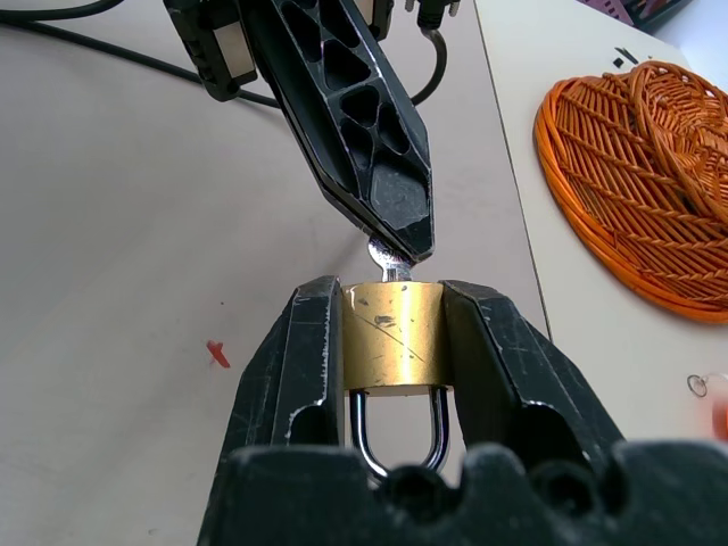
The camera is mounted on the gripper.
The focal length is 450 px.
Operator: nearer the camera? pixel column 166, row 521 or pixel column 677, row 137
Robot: pixel column 166, row 521
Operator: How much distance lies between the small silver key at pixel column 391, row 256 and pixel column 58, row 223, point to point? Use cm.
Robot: ~18.1 centimetres
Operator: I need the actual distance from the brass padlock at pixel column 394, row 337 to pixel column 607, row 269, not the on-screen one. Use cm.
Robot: ~33.2 centimetres
